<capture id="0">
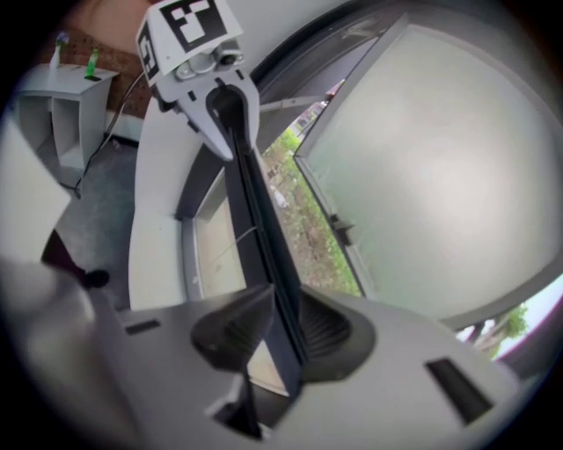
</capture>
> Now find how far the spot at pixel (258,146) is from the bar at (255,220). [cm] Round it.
Roughly 48 cm
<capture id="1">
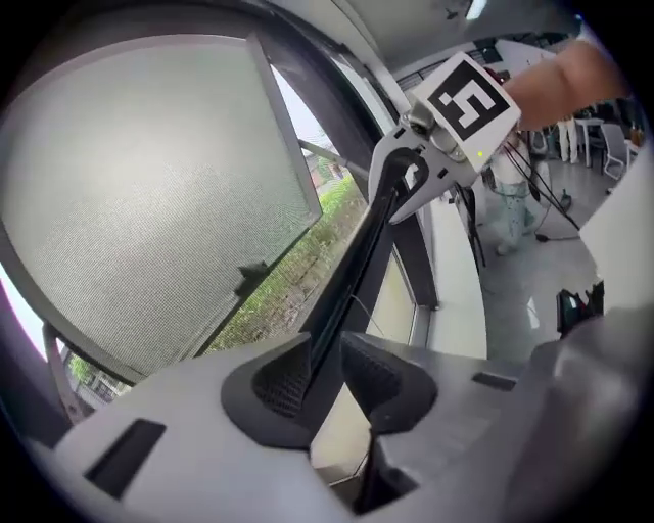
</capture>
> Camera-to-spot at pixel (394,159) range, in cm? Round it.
Roughly 17 cm
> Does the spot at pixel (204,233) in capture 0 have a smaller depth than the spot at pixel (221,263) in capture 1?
Nope
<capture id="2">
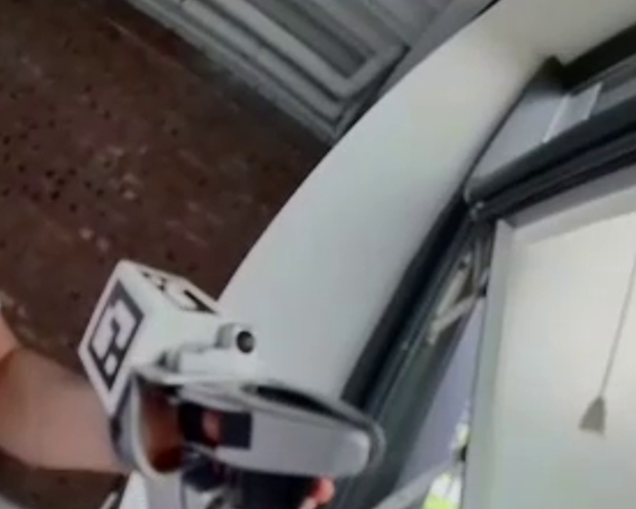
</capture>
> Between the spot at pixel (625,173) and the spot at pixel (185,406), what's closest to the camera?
The spot at pixel (185,406)
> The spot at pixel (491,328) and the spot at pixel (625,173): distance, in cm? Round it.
Roughly 36 cm
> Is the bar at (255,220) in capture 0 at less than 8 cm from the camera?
Nope
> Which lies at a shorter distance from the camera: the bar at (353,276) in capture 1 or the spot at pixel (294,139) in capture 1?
The bar at (353,276) in capture 1
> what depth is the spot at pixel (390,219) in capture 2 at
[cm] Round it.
Roughly 69 cm
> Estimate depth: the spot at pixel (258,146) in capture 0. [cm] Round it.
Roughly 54 cm
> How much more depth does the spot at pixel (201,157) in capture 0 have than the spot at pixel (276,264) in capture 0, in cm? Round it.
Roughly 29 cm
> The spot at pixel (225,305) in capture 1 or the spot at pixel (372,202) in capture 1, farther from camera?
The spot at pixel (225,305) in capture 1
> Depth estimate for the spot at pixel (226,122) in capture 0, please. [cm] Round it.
Roughly 16 cm
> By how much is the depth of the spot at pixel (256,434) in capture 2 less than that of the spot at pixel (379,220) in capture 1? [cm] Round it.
17 cm
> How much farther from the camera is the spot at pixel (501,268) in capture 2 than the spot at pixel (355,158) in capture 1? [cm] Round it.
18 cm
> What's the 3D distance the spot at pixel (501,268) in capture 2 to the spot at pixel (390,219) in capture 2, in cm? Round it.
Roughly 24 cm
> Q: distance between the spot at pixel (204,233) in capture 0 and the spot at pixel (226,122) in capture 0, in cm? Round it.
Roughly 81 cm
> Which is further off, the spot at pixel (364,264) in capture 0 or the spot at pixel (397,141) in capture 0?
The spot at pixel (364,264) in capture 0
